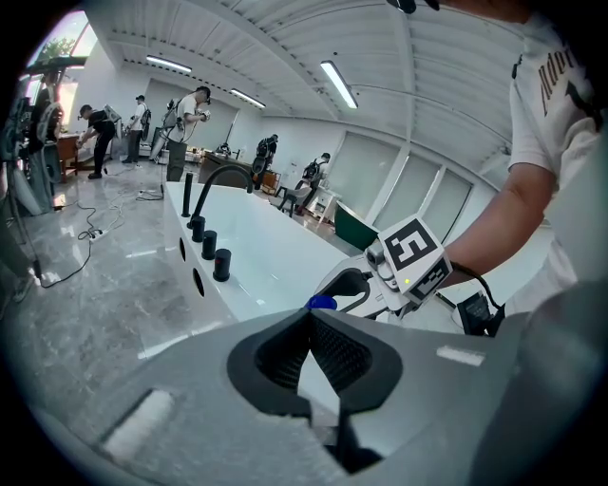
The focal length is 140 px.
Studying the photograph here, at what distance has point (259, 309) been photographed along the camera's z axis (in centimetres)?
34.5

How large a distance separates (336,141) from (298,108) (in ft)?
6.08

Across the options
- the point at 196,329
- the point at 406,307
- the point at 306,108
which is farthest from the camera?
the point at 306,108

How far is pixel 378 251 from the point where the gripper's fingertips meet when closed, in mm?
121

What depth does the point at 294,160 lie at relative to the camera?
4302 millimetres

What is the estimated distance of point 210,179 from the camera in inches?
17.74

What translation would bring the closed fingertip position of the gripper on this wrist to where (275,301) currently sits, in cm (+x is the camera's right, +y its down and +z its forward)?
(-22.4, 38.6, 86.5)

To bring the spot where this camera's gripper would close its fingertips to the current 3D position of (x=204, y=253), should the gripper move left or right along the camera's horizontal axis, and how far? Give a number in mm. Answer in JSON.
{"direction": "left", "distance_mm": 328}

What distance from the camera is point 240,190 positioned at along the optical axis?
4.161ft

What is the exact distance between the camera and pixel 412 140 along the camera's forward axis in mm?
2391

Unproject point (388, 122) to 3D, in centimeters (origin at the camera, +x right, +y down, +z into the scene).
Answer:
(192.1, -276.3, 251.9)

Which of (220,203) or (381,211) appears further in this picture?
(381,211)

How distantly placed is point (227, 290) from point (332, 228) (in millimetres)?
3521

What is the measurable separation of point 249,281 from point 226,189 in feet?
2.76

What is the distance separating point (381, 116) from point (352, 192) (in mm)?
2025

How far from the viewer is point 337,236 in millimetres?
3291

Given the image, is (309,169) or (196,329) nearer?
(196,329)

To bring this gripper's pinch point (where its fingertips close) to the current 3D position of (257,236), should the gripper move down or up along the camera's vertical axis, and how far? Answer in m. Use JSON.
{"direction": "up", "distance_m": 0.087}

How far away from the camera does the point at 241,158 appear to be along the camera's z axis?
6.528 ft

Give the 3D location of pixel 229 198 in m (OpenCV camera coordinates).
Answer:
(-0.691, -0.378, 1.180)

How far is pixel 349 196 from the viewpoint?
12.388 feet

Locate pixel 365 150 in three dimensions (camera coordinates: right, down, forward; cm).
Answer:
(159.3, -243.0, 332.7)

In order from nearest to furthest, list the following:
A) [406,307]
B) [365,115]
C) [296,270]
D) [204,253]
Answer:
1. [406,307]
2. [204,253]
3. [296,270]
4. [365,115]

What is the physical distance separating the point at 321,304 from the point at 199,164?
243.69 inches

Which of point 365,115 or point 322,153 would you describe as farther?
point 322,153

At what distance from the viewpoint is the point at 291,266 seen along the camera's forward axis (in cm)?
108.8

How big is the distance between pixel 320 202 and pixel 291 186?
130.8cm
